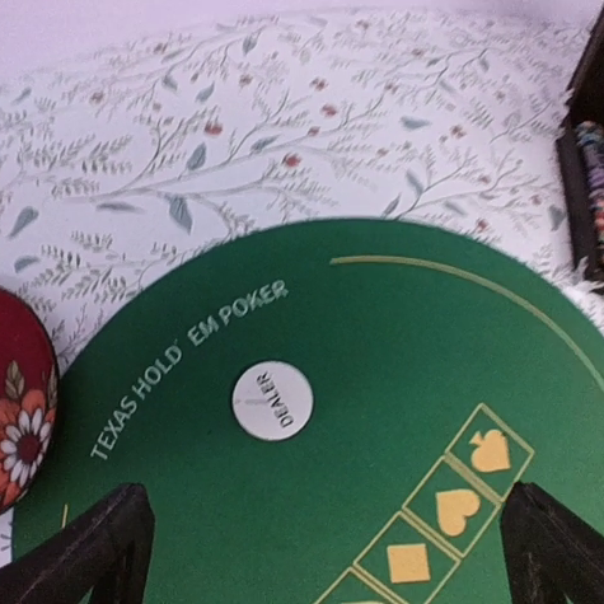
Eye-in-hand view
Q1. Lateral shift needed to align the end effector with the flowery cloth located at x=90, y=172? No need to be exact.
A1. 19 centimeters to the left, more or less.

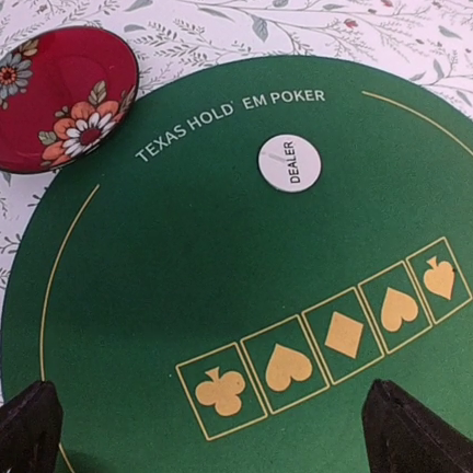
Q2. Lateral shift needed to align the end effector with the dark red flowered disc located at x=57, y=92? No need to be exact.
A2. 14 centimeters to the left, more or less.

